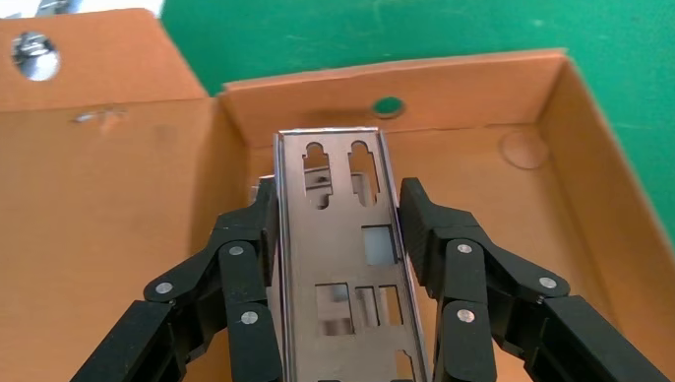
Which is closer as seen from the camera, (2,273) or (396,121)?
(2,273)

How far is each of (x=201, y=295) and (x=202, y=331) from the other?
11mm

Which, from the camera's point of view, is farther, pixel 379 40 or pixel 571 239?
pixel 379 40

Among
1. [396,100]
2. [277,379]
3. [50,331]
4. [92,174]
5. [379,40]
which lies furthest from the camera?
[379,40]

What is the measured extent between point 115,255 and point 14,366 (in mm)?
51

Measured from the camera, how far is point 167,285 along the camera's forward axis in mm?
104

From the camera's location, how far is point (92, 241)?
0.174 meters

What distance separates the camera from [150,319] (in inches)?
3.61

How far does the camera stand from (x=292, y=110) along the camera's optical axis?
0.762ft

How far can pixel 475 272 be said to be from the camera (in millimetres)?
108

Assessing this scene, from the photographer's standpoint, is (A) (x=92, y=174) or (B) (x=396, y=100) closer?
(A) (x=92, y=174)

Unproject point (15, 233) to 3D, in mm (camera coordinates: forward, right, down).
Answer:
(176, -140, 19)

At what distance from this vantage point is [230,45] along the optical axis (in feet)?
1.017

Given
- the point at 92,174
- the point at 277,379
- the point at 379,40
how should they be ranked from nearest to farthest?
the point at 277,379
the point at 92,174
the point at 379,40

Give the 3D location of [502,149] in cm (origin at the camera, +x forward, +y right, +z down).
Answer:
(24.4, 9.2, -2.3)

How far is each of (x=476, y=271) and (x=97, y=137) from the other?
0.183 meters

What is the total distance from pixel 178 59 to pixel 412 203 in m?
0.138

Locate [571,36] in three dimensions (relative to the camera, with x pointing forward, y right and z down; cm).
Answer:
(28.8, 15.4, -10.2)

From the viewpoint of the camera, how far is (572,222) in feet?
0.718

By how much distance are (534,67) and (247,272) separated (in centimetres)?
18.5

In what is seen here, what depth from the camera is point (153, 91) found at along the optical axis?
0.211m

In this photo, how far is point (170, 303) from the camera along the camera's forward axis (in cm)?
9.7

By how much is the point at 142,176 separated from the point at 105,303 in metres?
0.058
